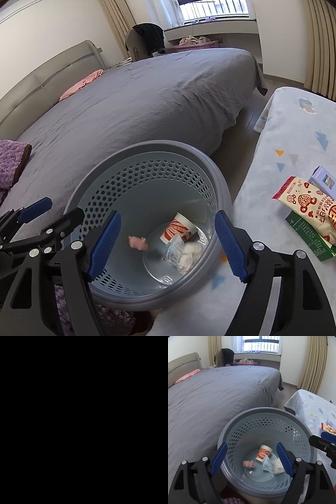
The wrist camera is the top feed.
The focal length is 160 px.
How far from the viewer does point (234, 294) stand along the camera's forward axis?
110mm

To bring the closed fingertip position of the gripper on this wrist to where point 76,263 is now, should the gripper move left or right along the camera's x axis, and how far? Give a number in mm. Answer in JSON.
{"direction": "left", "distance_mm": 46}

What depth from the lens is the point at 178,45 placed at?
189.7 centimetres

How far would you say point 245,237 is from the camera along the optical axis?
80 millimetres

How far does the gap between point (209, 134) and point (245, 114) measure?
2.319 ft

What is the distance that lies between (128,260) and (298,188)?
377mm

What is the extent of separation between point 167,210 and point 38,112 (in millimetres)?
2110

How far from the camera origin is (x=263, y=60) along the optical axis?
1.247 meters

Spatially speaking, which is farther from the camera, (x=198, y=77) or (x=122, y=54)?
(x=122, y=54)

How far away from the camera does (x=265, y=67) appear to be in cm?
130.2

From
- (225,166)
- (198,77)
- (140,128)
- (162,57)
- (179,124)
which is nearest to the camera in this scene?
(140,128)

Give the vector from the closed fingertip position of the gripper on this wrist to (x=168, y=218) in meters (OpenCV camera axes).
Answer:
(0.001, 0.092, 0.288)

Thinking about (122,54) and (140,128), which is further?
(122,54)

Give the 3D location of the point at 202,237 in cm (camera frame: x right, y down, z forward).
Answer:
(8.1, 16.4, 34.4)

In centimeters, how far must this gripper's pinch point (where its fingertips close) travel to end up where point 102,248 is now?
6.3

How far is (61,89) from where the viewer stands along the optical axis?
5.051 ft

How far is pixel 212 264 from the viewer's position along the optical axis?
12.6 centimetres

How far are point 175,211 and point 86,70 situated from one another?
2.249m

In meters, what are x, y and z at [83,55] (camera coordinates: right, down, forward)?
(-1.171, -1.594, 1.575)

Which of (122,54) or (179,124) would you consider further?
(122,54)

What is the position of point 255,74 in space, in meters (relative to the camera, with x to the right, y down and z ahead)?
(0.539, -0.594, 0.758)

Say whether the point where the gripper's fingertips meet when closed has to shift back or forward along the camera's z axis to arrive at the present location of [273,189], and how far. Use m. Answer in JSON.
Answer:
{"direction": "forward", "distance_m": 0.046}

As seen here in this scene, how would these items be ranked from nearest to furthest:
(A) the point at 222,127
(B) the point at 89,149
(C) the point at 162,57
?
(B) the point at 89,149 → (A) the point at 222,127 → (C) the point at 162,57

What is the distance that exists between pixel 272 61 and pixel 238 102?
51.43 inches

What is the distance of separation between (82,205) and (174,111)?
32.0 cm

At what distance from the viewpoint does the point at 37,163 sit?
0.400 meters

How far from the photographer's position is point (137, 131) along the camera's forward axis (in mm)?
359
